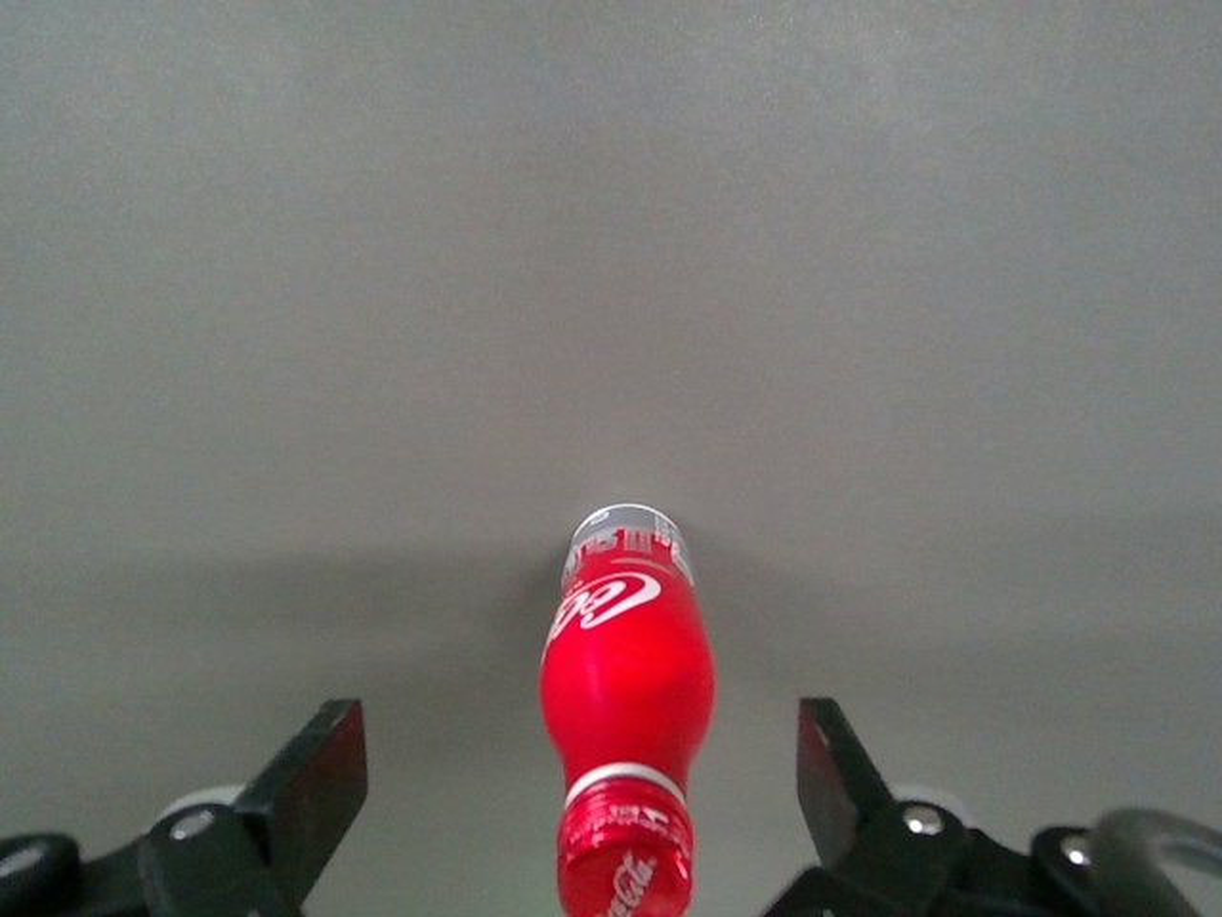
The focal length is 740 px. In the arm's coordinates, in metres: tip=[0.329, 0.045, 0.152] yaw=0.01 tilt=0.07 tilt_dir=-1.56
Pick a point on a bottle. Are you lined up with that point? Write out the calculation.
Bottle: at (625, 755)
Going straight down, the gripper lands at: (588, 593)
Offset right in the image ≈ 0.010 m
Offset up in the image ≈ -0.016 m
Image right, in the arm's axes = (cos(yaw), sin(yaw)) = (cos(0.01), sin(0.01)) = (1.000, 0.010)
Image up, in the arm's axes = (-sin(yaw), cos(yaw)) = (-0.010, 1.000)
Move = offset right × image right + offset up × image up = 0.010 × (1.000, 0.010) + (-0.016) × (-0.010, 1.000) = (0.010, -0.016) m
New position = tip + move = (0.329, 0.045) + (0.010, -0.016) = (0.339, 0.029) m
Length of the move = √(0.010² + (-0.016)²) = 0.019 m
Lined up (within 0.02 m)? 0.019 < 0.02, so yes
